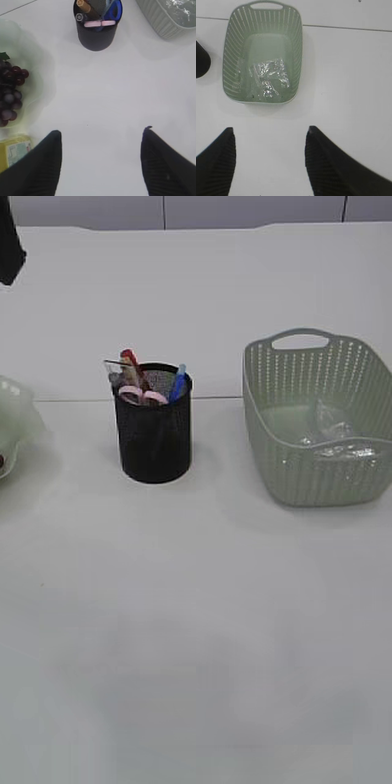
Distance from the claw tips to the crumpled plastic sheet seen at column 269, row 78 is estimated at 34.8 cm.
